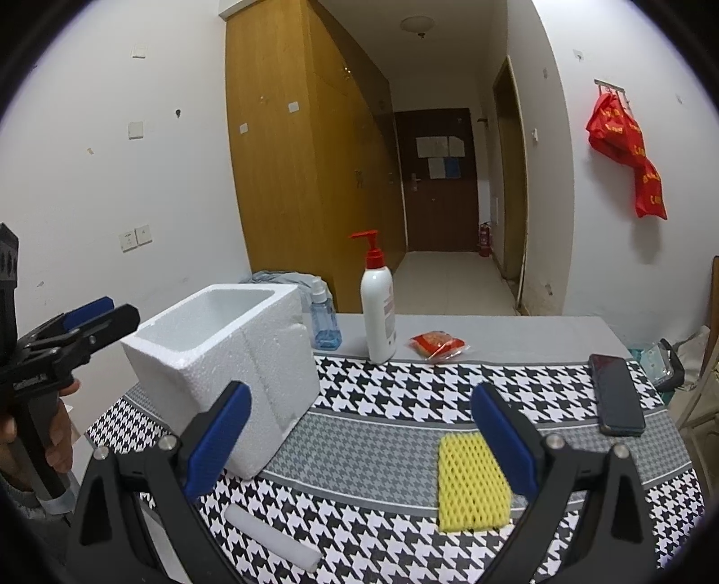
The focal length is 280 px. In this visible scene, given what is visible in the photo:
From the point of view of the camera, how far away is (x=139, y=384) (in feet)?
1.347

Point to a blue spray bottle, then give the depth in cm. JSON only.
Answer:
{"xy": [324, 321], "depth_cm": 46.5}

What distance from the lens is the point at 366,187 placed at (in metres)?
2.124

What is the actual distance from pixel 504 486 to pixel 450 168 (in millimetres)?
3799

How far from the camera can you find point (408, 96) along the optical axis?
2.931 m

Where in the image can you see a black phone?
(617, 392)

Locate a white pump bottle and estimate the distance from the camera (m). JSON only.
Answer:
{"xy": [378, 309], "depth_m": 0.386}

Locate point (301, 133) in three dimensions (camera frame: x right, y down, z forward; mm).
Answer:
(-314, -922, 1240)

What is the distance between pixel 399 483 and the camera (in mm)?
232

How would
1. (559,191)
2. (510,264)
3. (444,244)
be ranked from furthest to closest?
(444,244)
(510,264)
(559,191)

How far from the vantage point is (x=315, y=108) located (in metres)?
1.214

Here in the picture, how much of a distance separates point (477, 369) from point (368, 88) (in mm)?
2794

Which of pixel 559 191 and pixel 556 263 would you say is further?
pixel 556 263

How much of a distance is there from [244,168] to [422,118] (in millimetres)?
2799

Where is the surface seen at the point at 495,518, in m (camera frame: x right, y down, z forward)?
(0.117, 0.184, 0.163)

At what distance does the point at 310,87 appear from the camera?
112.6 cm

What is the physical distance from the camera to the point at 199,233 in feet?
4.176

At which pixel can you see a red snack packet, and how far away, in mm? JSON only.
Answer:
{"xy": [438, 346], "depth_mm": 406}

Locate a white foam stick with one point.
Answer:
[274,536]

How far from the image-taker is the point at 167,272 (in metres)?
1.098

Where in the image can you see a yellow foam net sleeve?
(472, 484)

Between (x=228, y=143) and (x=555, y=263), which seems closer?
(x=555, y=263)

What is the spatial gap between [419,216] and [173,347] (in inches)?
147.79
